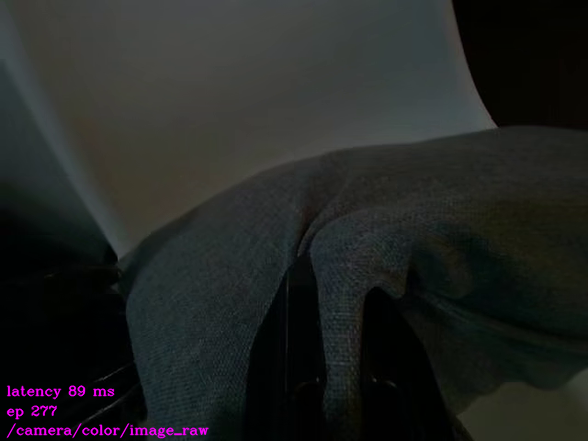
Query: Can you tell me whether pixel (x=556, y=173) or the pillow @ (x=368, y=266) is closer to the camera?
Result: the pillow @ (x=368, y=266)
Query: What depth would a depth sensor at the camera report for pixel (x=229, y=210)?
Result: 5.5 in
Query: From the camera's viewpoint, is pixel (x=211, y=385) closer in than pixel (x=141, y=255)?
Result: yes
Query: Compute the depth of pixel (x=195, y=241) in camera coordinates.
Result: 5.3 in
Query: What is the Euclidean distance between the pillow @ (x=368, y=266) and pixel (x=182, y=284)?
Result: 2.7 in
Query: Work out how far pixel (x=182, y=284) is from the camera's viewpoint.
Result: 4.8 in
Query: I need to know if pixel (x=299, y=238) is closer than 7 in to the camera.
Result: yes
